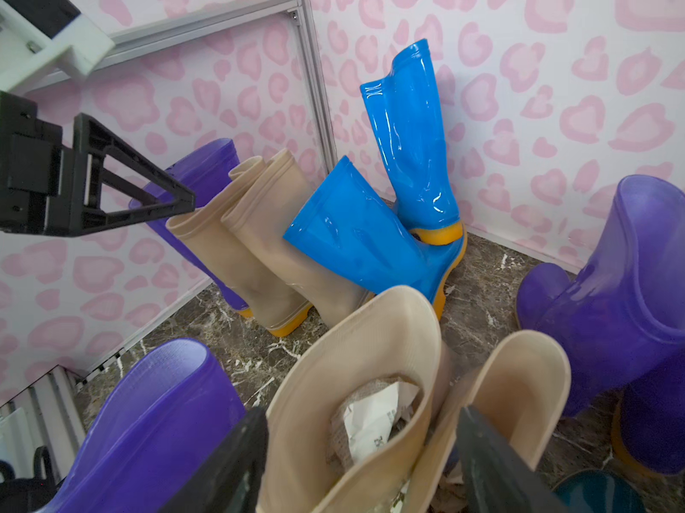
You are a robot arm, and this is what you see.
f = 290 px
Question: Estimate the distance from the fingertips to the glossy translucent purple rubber boot at 170,412. [centimetres]
Answer: 17.1 centimeters

Question: How far do I need to slide sideways to line up with the purple rain boot at 635,307? [centimetres]
Answer: 19.0 centimeters right

Question: Could you tell me how far to the left or right the beige boot at 278,307 is from the fingers? [centimetres]
Answer: 13.7 centimeters left

